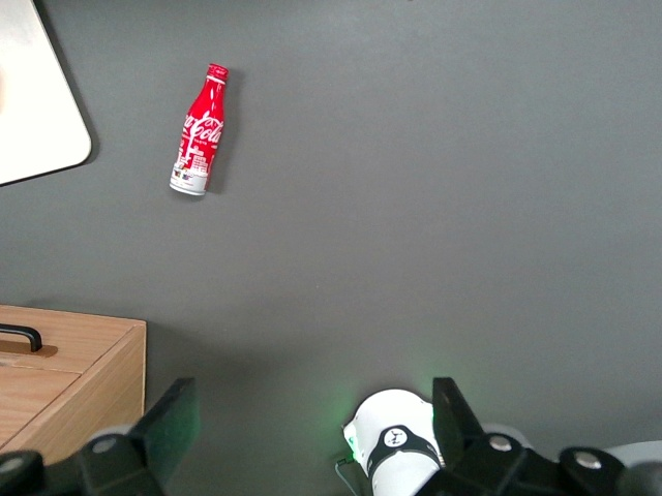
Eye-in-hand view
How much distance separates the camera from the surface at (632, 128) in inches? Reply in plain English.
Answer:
About 24.3 inches.
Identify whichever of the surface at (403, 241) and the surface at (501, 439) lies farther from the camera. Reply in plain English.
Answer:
It would be the surface at (403, 241).
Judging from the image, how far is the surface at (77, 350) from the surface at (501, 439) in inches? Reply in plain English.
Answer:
approx 24.1 inches
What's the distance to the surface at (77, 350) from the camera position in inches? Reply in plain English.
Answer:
It's 21.6 inches away.
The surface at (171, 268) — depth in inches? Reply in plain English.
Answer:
Depth: 25.2 inches.
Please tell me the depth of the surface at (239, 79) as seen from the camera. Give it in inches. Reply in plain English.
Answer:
22.9 inches from the camera.
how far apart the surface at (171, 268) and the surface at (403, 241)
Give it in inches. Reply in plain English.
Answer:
Best guess: 14.9 inches.
